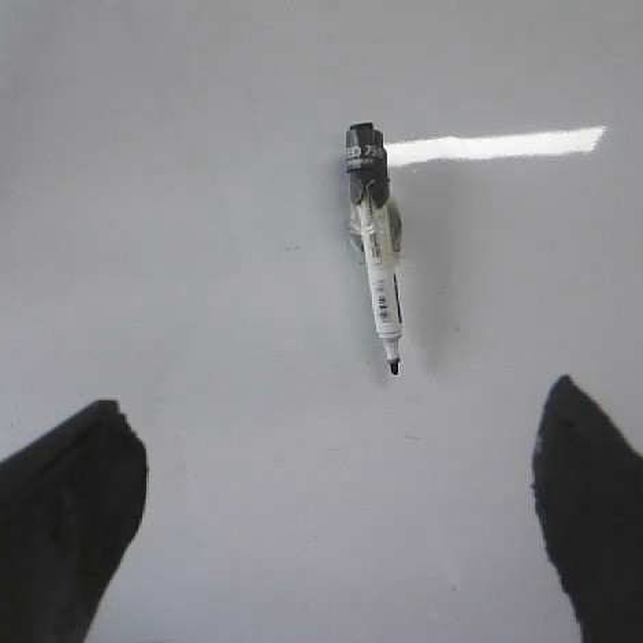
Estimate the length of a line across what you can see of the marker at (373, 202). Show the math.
Physical span ≈ 12.0 cm
Endpoints: (368, 123), (384, 345)
Span in pixels = √((384 − 368)² + (345 − 123)²) = 223 px
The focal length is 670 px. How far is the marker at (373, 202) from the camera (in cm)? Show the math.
Depth = focal length × physical span / span in pixels = 670 × 12.0 / 223 = 36.1 cm
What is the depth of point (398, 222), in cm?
37.4
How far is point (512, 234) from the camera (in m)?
0.38
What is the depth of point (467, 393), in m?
0.40
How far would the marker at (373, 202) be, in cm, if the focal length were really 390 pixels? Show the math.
Depth = focal length × physical span / span in pixels = 390 × 12.0 / 223 = 21.0 cm
